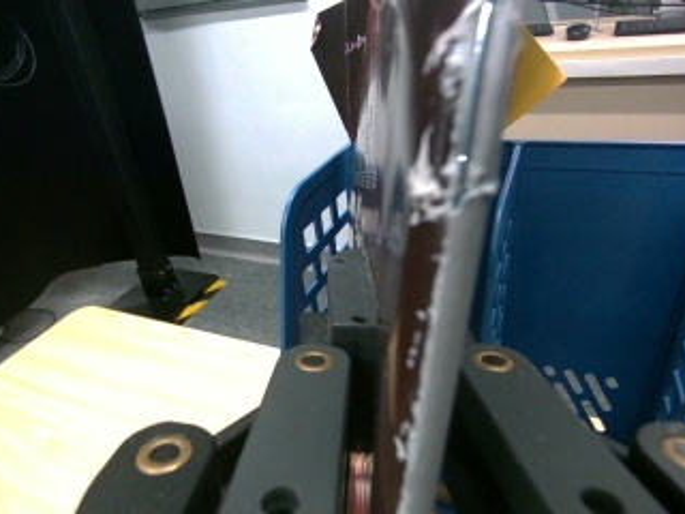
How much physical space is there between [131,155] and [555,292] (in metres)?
1.52

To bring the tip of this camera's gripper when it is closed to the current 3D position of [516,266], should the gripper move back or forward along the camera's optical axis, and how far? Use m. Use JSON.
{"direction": "forward", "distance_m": 0.139}

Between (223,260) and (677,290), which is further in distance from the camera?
(223,260)

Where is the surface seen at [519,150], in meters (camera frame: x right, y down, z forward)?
(0.081, -0.049, 0.214)

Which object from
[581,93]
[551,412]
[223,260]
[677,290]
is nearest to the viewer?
[551,412]

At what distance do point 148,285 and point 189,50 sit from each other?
0.84 meters

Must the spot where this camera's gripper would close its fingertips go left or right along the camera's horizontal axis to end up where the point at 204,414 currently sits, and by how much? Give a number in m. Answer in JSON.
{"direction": "left", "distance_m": 0.142}

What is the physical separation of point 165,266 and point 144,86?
0.63m

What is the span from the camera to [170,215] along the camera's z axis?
161.8cm

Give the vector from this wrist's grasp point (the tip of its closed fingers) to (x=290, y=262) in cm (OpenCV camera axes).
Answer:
(-3.0, -0.4, 8.8)

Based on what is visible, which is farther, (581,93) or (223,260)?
(223,260)

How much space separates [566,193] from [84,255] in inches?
68.90

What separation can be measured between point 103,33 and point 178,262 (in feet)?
2.91

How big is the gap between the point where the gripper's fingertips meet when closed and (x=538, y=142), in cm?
14.5

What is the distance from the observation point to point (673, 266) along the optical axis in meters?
0.22

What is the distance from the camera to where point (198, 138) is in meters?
1.72

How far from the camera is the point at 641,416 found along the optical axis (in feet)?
0.88

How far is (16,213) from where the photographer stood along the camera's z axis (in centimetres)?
139.9

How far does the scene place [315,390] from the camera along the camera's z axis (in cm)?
6.5

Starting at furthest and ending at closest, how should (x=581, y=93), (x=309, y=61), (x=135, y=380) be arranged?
(x=309, y=61), (x=581, y=93), (x=135, y=380)

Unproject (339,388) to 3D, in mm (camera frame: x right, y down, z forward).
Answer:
(-1, 19, 66)

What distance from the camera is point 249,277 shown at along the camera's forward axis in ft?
5.79

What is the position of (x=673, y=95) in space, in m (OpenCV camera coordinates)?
(0.781, -0.382, 1.104)

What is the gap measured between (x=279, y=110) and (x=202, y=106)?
31.4cm

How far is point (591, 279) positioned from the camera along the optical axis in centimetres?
24.0

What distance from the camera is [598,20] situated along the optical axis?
4.641 feet

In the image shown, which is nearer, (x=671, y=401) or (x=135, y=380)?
(x=671, y=401)
